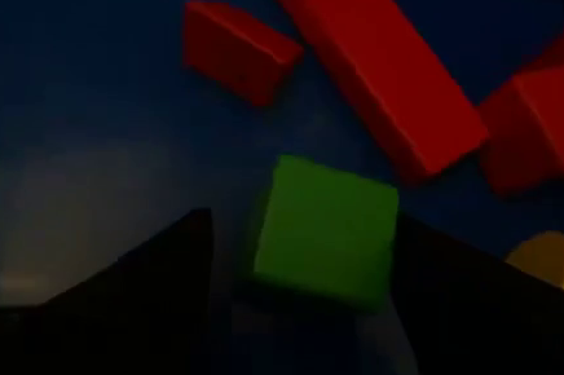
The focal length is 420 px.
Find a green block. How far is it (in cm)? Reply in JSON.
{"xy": [327, 219], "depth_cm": 9.3}
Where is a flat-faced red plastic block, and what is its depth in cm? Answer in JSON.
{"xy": [397, 85], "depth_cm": 12.4}
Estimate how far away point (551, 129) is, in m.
0.112
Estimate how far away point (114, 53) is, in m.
0.127
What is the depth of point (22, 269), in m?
0.101
